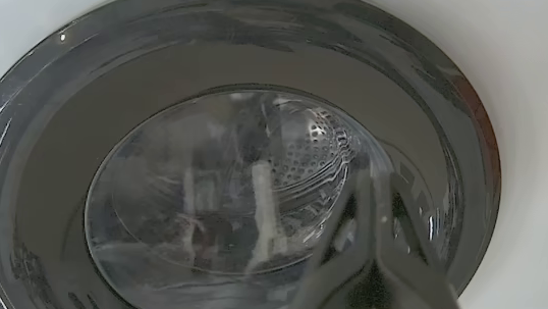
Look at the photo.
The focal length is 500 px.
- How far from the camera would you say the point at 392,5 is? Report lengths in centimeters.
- 39.7 centimeters
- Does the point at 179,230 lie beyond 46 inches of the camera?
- no
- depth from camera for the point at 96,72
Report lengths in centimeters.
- 37.8 centimeters
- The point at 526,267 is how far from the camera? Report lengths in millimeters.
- 570 millimeters
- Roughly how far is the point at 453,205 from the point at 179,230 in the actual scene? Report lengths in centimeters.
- 26.1 centimeters
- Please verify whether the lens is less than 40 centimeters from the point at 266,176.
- no
